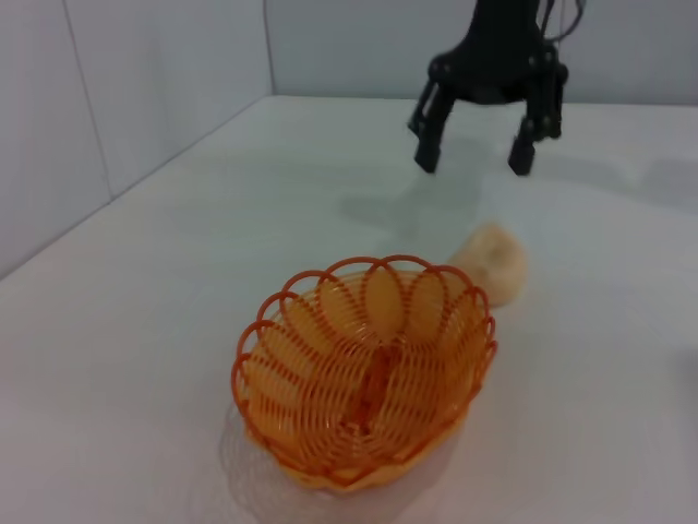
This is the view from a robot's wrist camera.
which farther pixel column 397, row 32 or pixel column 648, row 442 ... pixel column 397, row 32
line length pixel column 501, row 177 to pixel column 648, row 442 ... 364 mm
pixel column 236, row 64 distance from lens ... 856 mm
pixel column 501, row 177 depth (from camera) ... 666 mm
